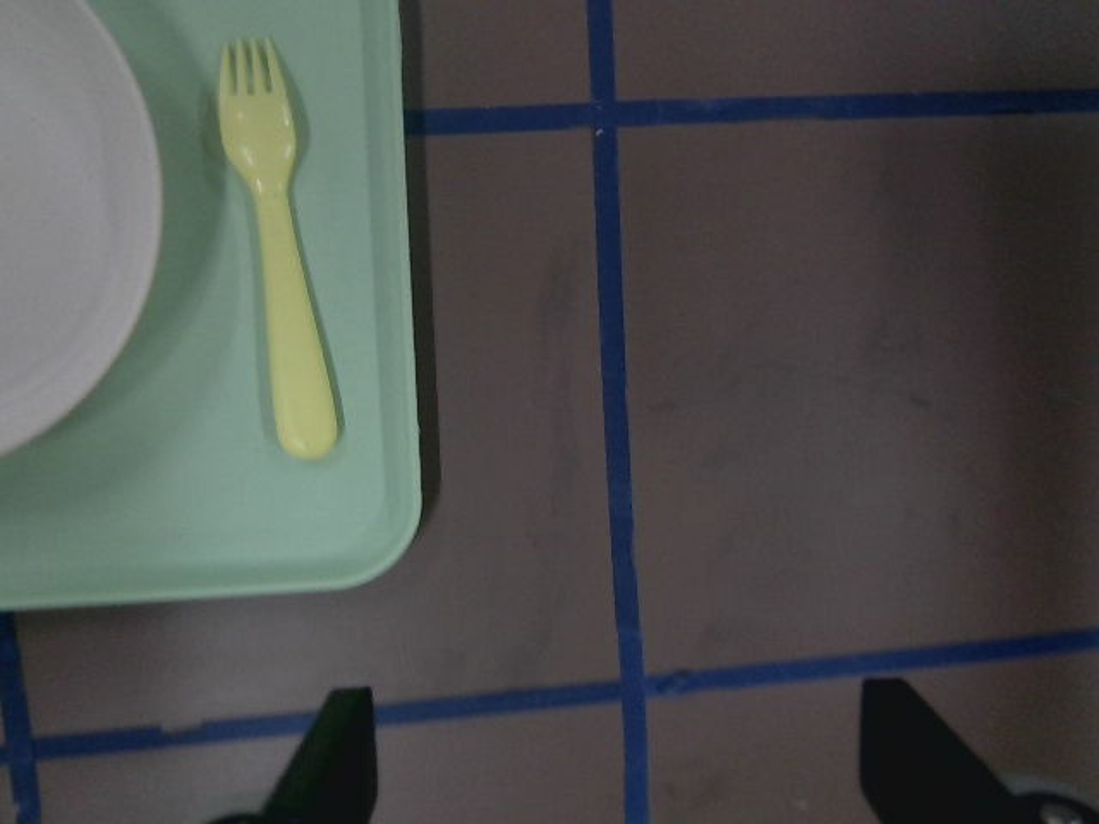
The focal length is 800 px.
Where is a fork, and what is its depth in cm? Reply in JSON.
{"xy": [253, 102], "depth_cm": 29.8}
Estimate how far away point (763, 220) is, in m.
0.326
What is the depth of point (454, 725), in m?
0.346
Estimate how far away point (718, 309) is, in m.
0.329
